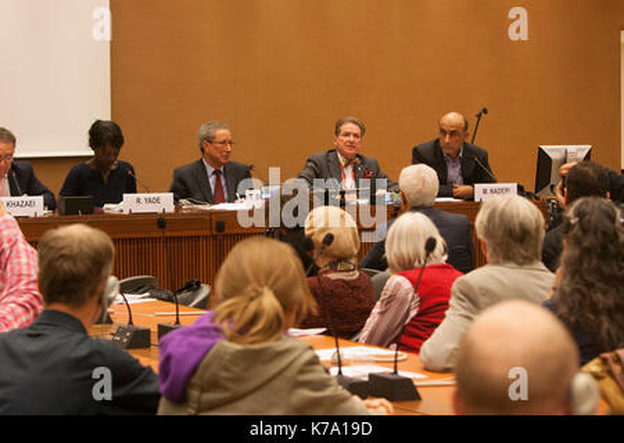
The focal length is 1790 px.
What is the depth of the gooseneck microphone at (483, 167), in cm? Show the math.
Edges: (476, 156), (494, 182)
Physical size parallel to the image plane: about 24.7 cm
Size in the image = sqrt((494 - 476)^2 + (182 - 156)^2) = 32 px
Distance from the camera = focal length * physical size / size in the image = 1790 * 24.7 / 32 = 1381.7 cm
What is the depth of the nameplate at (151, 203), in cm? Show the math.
Edges: (122, 203), (174, 203)
Physical size parallel to the image plane: about 33.8 cm
Size in the image = 174 - 122 = 52 px
Distance from the camera = focal length * physical size / size in the image = 1790 * 33.8 / 52 = 1163.5 cm
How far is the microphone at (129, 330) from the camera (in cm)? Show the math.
Edges: (125, 295), (125, 348)
Physical size parallel to the image plane: about 19.4 cm
Size in the image = 348 - 295 = 53 px
Distance from the camera = focal length * physical size / size in the image = 1790 * 19.4 / 53 = 655.2 cm
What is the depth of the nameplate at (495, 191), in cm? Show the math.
Edges: (473, 193), (517, 191)
Physical size parallel to the image plane: about 32.0 cm
Size in the image = sqrt((517 - 473)^2 + (193 - 191)^2) = 44 px
Distance from the camera = focal length * physical size / size in the image = 1790 * 32.0 / 44 = 1301.8 cm
